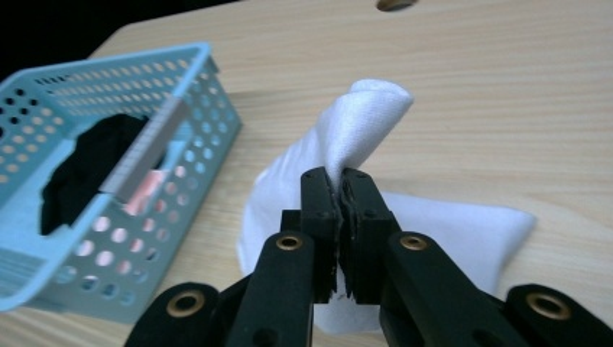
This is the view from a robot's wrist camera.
Query: Pick the nearer of the surface at column 38, row 193 and the surface at column 555, row 161. Answer in a sentence.
Result: The surface at column 555, row 161 sits closer.
Query: Calculate the distance from the surface at column 555, row 161 to the surface at column 38, row 193. Answer in a sentence.
Result: That's roughly 478 mm.
Query: Say which is nearer to the lens: the surface at column 191, row 22 or the surface at column 346, row 239. Answer in a sentence.
Result: The surface at column 346, row 239 is the nearer one.
Query: Okay, the surface at column 71, row 276 versus the surface at column 229, row 94: which one's closer to the camera? Tell me briefly.
Result: Closer: the surface at column 71, row 276
